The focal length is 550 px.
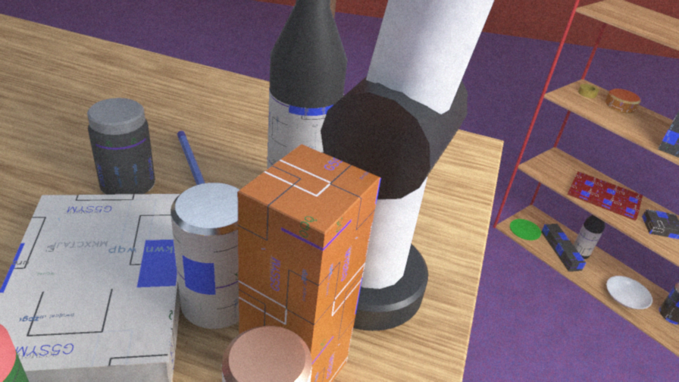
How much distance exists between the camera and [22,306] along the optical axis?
1.495 feet

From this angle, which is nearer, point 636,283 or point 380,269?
point 380,269

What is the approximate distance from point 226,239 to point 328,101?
18.0 cm

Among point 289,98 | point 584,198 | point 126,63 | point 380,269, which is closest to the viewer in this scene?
point 380,269

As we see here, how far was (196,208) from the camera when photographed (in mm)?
439

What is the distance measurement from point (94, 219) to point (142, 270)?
0.301ft

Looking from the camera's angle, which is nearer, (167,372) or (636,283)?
(167,372)

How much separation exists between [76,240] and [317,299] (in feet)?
0.97

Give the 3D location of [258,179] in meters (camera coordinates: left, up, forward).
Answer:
(0.051, 0.007, 0.344)

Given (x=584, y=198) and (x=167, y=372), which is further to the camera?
(x=584, y=198)

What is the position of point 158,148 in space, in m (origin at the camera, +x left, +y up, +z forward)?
(0.235, 0.055, 0.709)

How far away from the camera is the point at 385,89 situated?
386mm

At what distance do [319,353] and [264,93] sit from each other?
544mm

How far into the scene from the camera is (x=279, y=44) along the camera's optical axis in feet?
1.70

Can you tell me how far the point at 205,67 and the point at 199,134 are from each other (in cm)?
20.9

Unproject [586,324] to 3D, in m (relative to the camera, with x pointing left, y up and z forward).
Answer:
(-0.694, -0.376, 1.538)

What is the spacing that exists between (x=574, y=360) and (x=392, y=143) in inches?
50.56

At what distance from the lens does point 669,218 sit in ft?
4.92

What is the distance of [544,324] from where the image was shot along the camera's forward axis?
59.92 inches

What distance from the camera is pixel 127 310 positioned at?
0.46 meters

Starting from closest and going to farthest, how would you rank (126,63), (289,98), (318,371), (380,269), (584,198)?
(318,371), (380,269), (289,98), (126,63), (584,198)

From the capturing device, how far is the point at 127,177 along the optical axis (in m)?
0.60

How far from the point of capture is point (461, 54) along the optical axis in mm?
370
